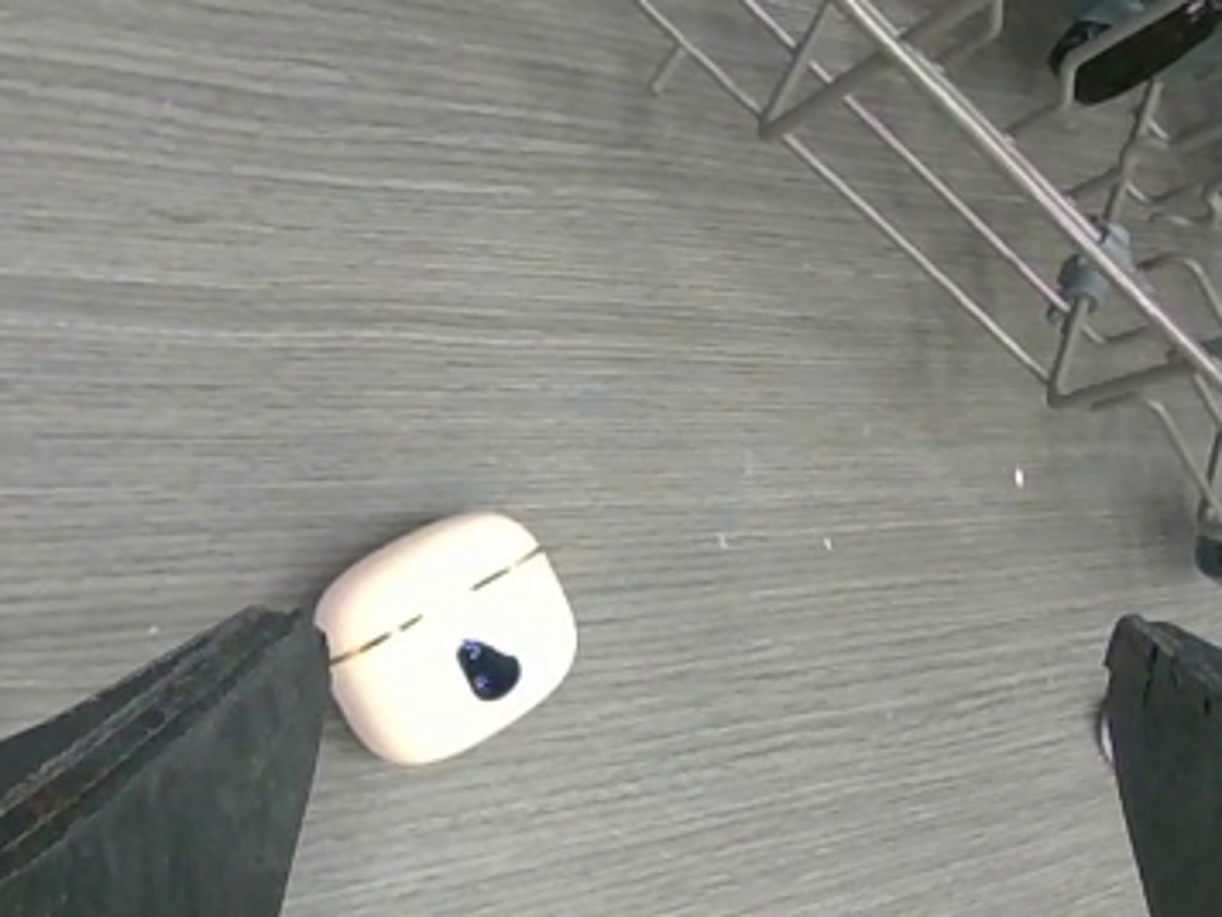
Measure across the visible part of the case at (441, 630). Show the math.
Actual size ≈ 4.4 cm
Endpoints: (392, 544), (499, 732)
Apparent size = √((499 - 392)² + (732 - 544)²) = 216 px
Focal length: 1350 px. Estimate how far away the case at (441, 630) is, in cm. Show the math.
Depth = focal length × actual size / apparent size = 1350 × 4.4 / 216 = 27.5 cm
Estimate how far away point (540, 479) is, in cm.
31.7
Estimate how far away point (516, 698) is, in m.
0.280
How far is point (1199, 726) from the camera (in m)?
0.120
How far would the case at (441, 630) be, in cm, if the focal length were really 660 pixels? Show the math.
Depth = focal length × actual size / apparent size = 660 × 4.4 / 216 = 13.4 cm
